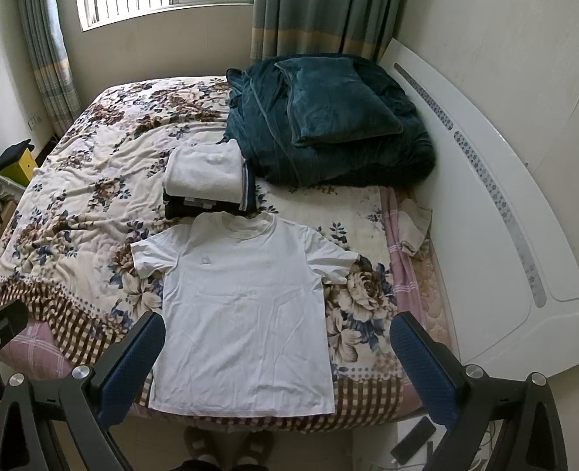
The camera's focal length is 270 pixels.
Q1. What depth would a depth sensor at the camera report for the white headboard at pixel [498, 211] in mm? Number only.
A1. 544

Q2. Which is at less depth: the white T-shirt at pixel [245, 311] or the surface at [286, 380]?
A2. surface at [286, 380]

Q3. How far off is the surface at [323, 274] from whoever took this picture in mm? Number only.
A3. 661

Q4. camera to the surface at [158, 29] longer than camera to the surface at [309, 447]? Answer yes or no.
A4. yes

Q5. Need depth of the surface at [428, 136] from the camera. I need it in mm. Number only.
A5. 807

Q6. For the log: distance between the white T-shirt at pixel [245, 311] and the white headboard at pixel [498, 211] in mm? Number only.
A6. 682

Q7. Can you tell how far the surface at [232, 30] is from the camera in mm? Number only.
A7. 1229

